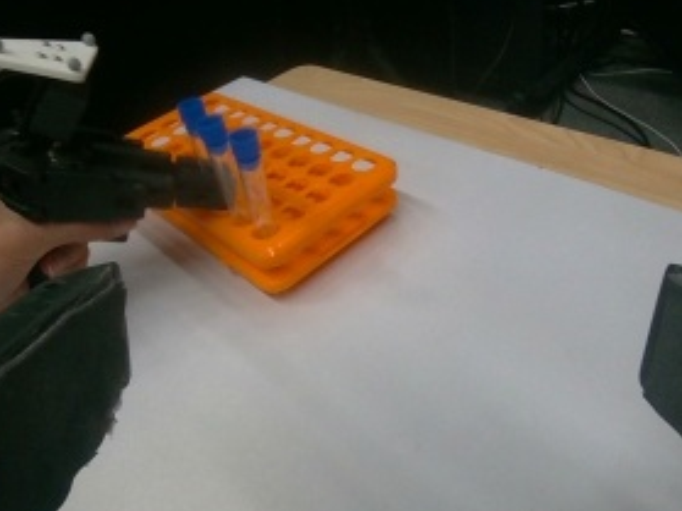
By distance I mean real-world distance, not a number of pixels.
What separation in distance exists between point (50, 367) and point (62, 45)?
26.6 cm

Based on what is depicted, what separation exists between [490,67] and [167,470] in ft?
4.915

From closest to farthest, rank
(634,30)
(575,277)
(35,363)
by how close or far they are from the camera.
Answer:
(35,363) < (575,277) < (634,30)

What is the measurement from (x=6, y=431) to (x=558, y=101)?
6.159 ft

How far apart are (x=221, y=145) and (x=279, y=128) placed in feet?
0.461

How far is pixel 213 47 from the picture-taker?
1.295m

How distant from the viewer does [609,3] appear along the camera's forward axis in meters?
1.766

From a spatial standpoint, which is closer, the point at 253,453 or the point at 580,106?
the point at 253,453

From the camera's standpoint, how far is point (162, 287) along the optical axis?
379mm

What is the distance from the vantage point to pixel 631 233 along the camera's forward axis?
0.348 m

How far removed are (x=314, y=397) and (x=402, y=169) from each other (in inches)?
8.82

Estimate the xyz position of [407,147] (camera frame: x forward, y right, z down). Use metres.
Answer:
(0.470, 0.058, -0.095)

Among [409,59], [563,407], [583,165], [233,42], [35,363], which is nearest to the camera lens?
[35,363]

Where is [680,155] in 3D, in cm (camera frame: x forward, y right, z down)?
(142.7, 90.6, -26.8)

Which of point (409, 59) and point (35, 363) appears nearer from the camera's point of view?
point (35, 363)

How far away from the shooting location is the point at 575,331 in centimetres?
29.8

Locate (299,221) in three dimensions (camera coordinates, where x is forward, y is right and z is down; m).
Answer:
(0.333, -0.026, -0.021)

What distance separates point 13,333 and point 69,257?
0.939ft

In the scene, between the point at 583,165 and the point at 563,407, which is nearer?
the point at 563,407

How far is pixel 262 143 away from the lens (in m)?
0.425

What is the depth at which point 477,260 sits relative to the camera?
0.352m

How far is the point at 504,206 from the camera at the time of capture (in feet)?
1.278

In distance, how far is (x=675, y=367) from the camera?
0.271ft
